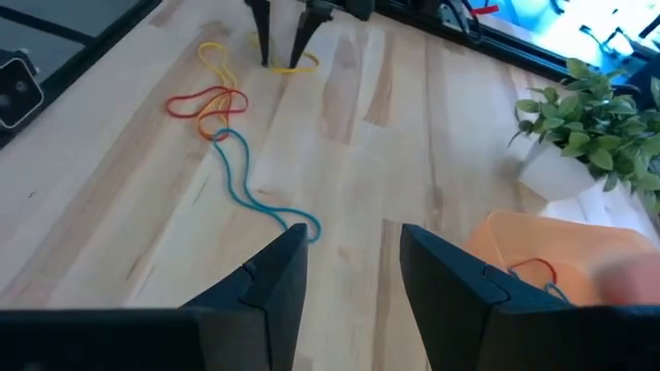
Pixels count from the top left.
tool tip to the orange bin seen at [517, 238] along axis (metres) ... 0.18
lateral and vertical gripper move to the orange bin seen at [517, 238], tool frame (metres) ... right by 0.17; down by 0.10
